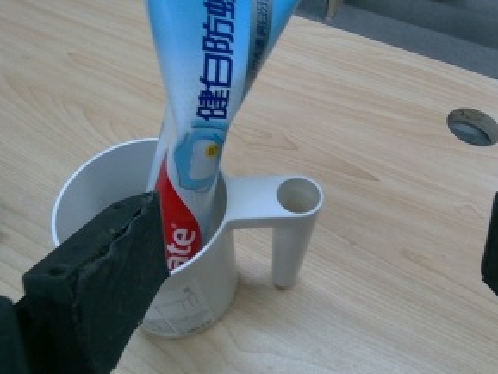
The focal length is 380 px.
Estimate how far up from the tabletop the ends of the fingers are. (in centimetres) 14.1 centimetres
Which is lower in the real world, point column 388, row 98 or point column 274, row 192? Point column 388, row 98
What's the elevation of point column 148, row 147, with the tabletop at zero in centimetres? 9.3 centimetres
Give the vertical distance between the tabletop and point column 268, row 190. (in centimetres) 9.8 centimetres
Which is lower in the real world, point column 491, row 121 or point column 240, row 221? Point column 491, row 121
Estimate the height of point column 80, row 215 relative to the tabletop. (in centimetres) 8.0 centimetres
